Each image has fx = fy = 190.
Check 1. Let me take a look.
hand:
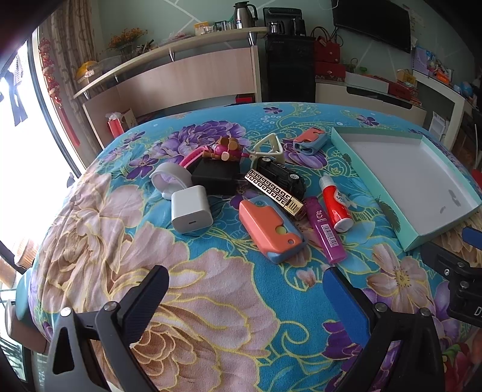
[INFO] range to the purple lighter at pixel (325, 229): 7 inches
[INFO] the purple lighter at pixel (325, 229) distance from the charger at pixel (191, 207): 5 inches
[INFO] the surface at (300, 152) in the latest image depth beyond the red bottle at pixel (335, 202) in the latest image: 4 inches
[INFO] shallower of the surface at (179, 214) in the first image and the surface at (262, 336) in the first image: the surface at (262, 336) in the first image
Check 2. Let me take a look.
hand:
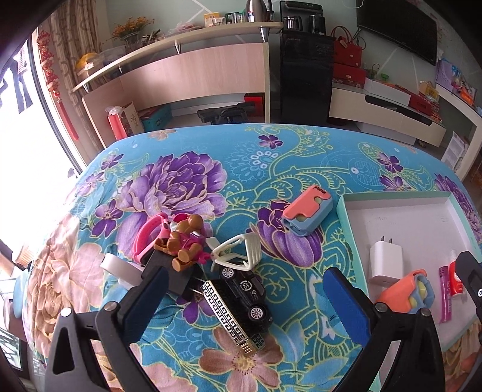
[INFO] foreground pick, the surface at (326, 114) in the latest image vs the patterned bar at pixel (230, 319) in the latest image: the patterned bar at pixel (230, 319) in the latest image
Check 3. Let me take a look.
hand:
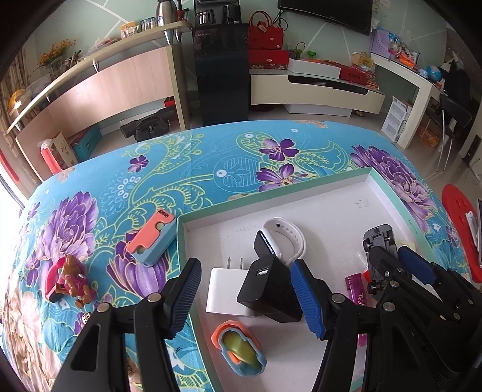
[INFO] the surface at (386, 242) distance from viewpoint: 5 inches
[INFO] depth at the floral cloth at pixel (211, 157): 11 inches
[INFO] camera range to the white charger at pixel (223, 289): 6 inches
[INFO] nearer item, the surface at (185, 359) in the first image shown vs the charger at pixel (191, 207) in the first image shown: the surface at (185, 359) in the first image shown
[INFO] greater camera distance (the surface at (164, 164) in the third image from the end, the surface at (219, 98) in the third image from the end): the surface at (219, 98) in the third image from the end
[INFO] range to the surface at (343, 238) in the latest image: 8 inches
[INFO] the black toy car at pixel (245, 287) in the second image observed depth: 6 inches
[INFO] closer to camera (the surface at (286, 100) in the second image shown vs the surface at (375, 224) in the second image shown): the surface at (375, 224) in the second image shown
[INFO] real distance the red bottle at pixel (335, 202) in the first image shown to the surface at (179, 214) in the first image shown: 6 inches
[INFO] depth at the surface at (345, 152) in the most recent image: 12 inches
